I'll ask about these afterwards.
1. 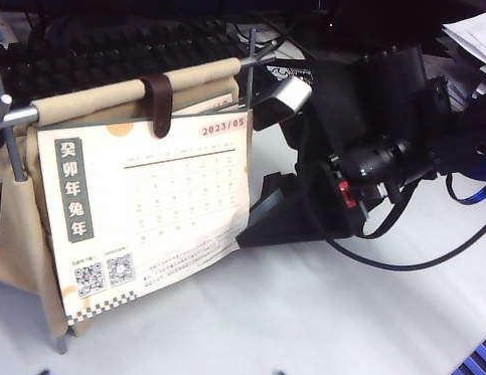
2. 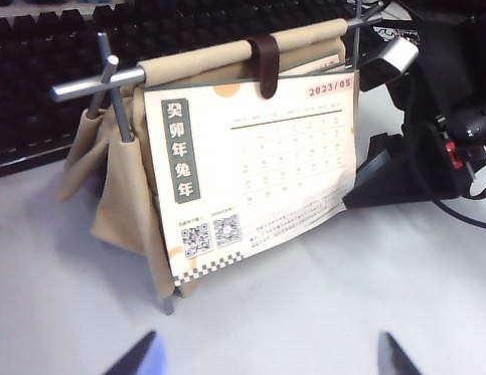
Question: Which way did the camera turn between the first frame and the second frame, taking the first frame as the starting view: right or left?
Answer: left

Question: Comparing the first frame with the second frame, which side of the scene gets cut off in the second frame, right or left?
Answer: right

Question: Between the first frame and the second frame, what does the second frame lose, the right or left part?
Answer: right

